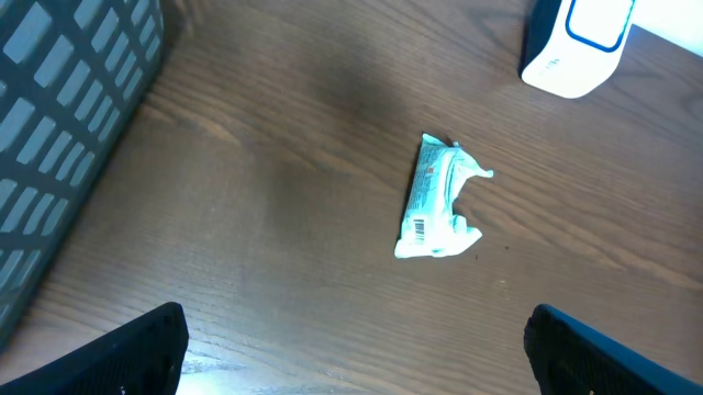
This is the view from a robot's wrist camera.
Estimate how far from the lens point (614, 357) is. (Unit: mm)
roughly 65 millimeters
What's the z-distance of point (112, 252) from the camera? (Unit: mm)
roughly 292 millimeters
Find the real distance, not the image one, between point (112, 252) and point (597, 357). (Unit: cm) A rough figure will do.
roughly 33 centimeters
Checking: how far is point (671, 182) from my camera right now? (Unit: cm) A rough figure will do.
roughly 45 centimeters
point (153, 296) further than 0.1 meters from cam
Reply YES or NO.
YES
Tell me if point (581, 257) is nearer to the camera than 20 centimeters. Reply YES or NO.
NO
